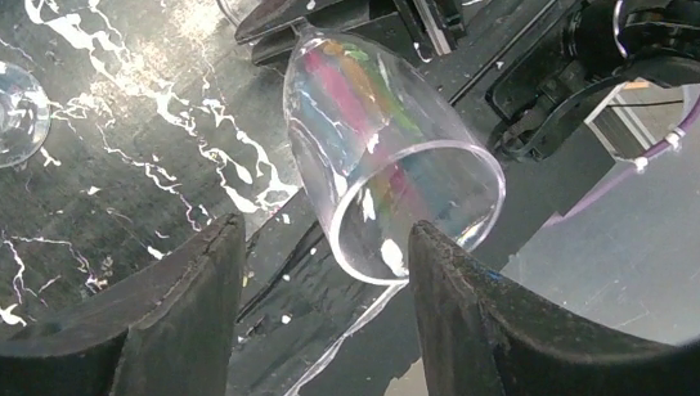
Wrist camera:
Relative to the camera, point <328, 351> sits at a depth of 412 mm.
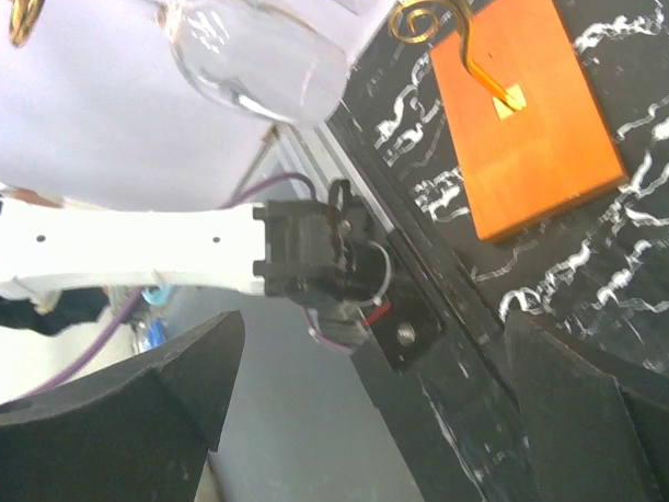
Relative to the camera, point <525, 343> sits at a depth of 124 mm.
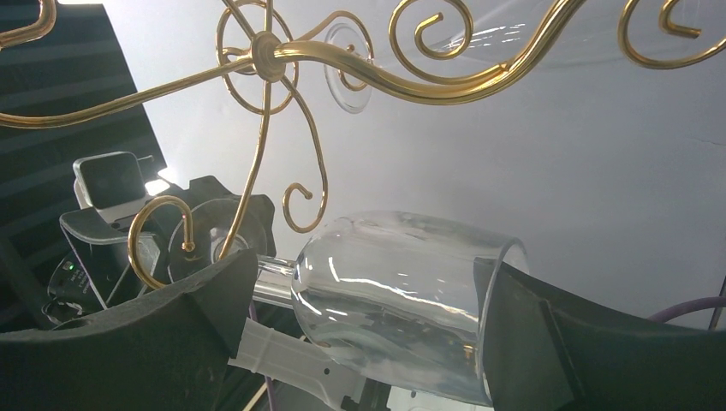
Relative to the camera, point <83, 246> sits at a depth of 243 mm.
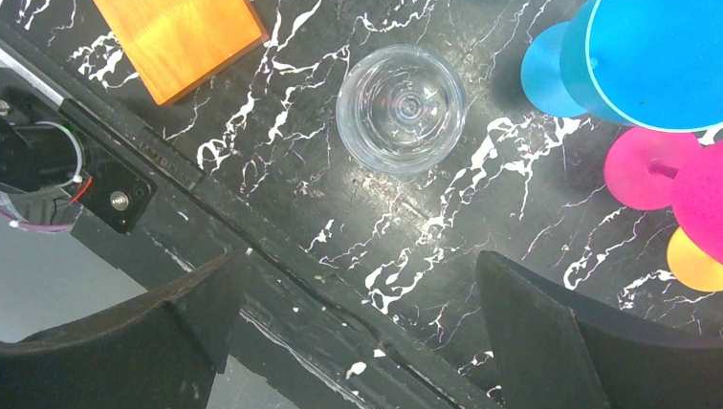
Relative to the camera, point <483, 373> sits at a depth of 412 mm.
